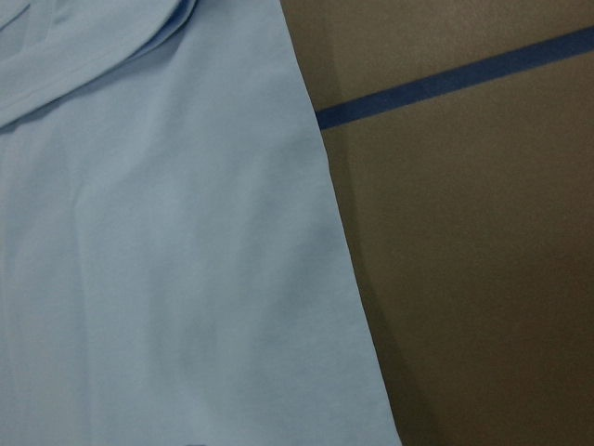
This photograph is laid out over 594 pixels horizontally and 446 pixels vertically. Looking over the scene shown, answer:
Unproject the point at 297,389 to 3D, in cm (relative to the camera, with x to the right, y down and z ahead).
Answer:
(0.0, 7.1, 18.1)

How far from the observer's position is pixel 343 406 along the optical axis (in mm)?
174

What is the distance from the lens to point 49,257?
9.20 inches

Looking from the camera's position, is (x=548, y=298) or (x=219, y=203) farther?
(x=219, y=203)

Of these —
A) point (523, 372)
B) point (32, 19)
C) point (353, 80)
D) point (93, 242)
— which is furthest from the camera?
point (32, 19)

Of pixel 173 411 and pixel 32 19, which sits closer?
pixel 173 411

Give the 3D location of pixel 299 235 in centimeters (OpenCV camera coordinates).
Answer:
(0.1, 0.6, 19.1)

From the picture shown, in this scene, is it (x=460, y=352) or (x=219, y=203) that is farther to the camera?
(x=219, y=203)

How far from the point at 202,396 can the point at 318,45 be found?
17.1cm

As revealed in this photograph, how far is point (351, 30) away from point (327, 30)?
1.2 cm

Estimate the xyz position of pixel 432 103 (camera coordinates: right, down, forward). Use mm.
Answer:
(58, -51, 184)

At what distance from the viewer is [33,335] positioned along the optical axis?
22.9 centimetres

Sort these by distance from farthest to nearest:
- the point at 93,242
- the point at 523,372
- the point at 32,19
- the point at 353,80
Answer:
the point at 32,19
the point at 93,242
the point at 353,80
the point at 523,372

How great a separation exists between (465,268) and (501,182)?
0.037 meters

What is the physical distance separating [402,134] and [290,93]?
56 millimetres

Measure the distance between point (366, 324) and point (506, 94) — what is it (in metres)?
0.110

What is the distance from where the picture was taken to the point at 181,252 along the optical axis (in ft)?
0.684

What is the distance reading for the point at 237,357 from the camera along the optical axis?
192 mm

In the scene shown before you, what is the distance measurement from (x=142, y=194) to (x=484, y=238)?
0.163m

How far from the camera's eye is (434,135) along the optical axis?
182 mm

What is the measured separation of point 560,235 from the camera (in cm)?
16.1

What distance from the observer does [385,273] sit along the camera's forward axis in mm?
179

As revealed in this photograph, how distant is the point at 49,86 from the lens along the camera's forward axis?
0.823ft
